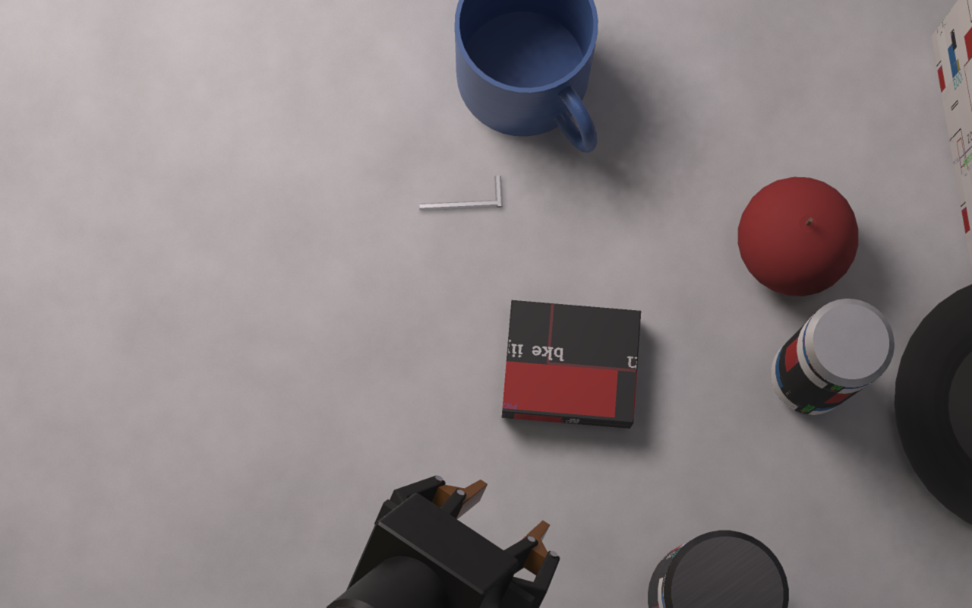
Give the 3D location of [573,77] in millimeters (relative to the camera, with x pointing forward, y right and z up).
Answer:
(1130, 55, 142)

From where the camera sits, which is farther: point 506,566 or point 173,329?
point 173,329

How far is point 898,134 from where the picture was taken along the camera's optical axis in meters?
1.220

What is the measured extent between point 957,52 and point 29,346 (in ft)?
2.108

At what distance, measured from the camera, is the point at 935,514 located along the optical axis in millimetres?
1171

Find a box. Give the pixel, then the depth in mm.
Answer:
(571, 364), 1160 mm

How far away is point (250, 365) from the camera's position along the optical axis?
3.897 feet

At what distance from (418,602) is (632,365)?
315mm

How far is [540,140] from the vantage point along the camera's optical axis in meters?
1.218

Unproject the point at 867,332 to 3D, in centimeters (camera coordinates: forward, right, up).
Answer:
(105.7, 22.5, -1.7)

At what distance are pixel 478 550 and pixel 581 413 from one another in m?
0.233

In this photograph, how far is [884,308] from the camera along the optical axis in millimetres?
1197

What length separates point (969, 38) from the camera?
115.0 cm

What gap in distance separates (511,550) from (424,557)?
2.97 inches

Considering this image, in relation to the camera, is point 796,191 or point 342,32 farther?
point 342,32

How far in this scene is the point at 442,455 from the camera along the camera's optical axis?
1.177m

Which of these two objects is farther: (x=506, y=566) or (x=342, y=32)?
(x=342, y=32)

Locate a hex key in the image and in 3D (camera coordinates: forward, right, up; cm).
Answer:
[469,204], at (120.5, -1.1, 6.7)

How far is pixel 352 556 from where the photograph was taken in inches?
45.83
